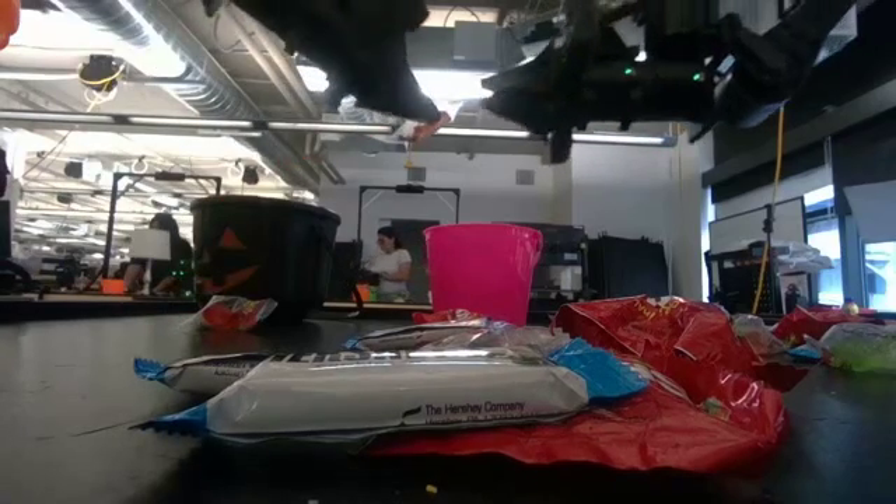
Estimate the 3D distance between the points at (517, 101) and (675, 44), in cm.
15.1
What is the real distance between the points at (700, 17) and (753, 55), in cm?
6.1
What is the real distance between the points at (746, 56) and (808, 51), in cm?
4.9
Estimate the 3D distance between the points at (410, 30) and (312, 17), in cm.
9.1
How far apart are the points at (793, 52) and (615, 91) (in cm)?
14.3
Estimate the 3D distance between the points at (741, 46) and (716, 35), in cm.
3.1
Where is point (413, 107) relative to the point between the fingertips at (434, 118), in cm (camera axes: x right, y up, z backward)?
-1.9, 0.4, 2.3
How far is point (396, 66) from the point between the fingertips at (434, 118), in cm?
6.3
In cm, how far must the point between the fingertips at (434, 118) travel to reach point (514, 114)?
8.1
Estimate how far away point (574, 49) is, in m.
0.357
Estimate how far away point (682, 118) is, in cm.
43.0
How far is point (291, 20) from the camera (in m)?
0.369
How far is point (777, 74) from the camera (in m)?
0.381
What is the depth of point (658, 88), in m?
0.410
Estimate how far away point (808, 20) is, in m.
0.398
